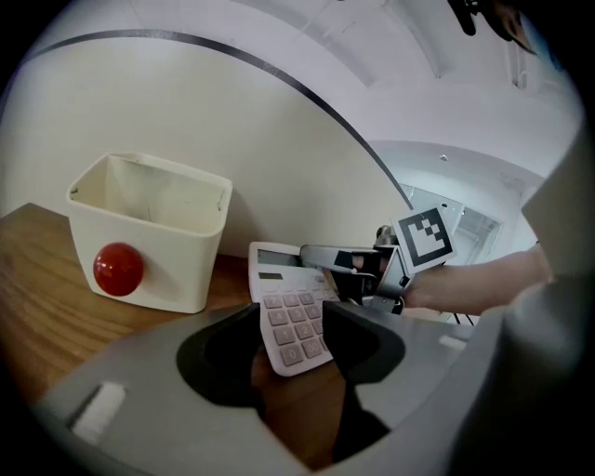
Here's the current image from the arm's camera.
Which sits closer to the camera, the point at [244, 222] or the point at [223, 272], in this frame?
The point at [223, 272] is closer to the camera.
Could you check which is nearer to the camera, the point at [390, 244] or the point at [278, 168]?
The point at [390, 244] sits closer.
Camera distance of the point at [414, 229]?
The point at [414, 229] sits about 122 millimetres away.
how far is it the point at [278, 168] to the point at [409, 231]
Approximately 174 millimetres.
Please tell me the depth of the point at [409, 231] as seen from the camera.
The point at [409, 231] sits about 124 millimetres away.
